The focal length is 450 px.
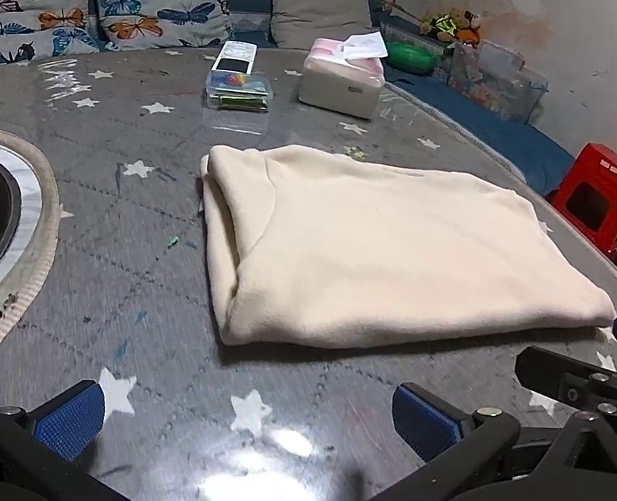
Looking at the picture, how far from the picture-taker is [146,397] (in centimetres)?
17.0

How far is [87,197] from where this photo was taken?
0.864 feet

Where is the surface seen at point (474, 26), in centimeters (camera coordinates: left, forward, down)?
(-91.4, 206.0, -118.3)

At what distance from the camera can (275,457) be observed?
0.537 feet

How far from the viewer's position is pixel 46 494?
0.191 feet

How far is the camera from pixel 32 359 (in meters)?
0.167

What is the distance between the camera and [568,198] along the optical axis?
5.176 ft

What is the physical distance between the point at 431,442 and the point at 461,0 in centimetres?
256.9

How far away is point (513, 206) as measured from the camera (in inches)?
13.83

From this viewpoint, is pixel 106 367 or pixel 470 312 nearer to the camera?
pixel 106 367

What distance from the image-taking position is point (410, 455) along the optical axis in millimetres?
178

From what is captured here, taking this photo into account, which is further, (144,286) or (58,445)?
(144,286)

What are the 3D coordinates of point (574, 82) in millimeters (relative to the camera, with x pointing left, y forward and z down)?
(-1250, 1705, -777)

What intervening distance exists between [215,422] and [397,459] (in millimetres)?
79

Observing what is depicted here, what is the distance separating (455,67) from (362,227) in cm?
203.7

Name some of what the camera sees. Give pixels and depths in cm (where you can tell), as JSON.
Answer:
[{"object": "cream garment", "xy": [387, 249], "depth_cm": 25.1}, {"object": "grey star-patterned table", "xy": [150, 225], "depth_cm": 25.5}, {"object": "small clear box", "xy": [237, 86]}, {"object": "tissue box", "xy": [342, 83], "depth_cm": 45.9}]

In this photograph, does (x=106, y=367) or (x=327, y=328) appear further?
(x=327, y=328)
